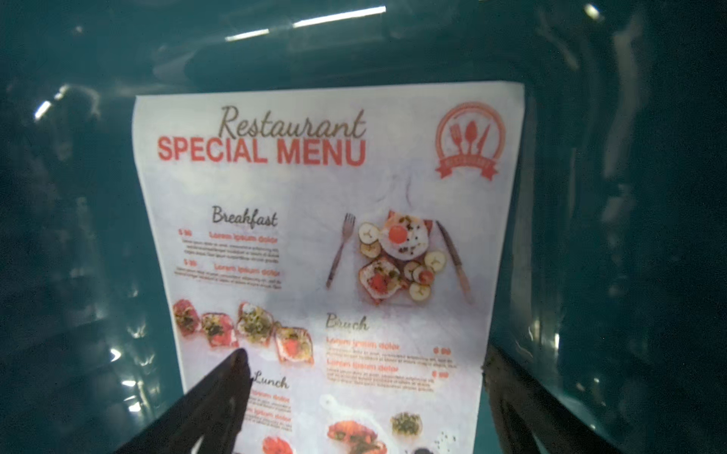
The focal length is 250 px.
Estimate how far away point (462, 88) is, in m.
0.08
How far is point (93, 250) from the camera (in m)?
0.12
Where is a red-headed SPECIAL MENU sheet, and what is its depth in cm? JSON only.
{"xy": [329, 202], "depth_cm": 9.1}
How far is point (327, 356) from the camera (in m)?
0.10
